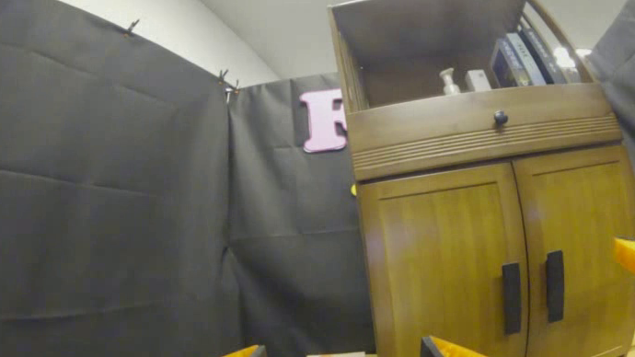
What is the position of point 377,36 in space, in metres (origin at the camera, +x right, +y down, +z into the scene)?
(0.185, -0.528, 0.844)

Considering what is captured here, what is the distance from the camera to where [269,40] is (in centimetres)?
233.4

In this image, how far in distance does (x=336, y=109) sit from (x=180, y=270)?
1006mm

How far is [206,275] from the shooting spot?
1.122 metres

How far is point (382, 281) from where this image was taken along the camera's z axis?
45.7 centimetres

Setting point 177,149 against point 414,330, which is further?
point 177,149

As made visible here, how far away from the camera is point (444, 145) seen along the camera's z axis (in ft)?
1.517

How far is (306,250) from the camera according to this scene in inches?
43.99

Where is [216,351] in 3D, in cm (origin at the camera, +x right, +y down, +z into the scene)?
(-44.0, 80.8, 98.4)

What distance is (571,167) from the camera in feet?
1.222

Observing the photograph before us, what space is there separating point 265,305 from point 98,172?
34.63 inches

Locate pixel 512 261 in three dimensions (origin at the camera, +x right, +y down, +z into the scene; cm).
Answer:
(32.6, 15.4, 39.9)

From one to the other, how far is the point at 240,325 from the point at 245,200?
624 mm

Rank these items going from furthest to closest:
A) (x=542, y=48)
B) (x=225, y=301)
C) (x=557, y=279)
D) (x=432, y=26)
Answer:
1. (x=225, y=301)
2. (x=432, y=26)
3. (x=542, y=48)
4. (x=557, y=279)

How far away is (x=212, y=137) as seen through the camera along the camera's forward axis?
1.387 meters

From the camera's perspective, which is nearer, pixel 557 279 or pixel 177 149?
pixel 557 279

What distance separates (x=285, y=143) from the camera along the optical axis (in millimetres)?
1274

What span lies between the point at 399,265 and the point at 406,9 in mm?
793

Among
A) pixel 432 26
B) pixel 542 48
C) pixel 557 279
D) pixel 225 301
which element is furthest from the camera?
pixel 225 301

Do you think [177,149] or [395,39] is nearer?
[395,39]

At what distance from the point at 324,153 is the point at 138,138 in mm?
774

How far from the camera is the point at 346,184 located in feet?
3.795

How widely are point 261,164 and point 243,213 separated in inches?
9.99
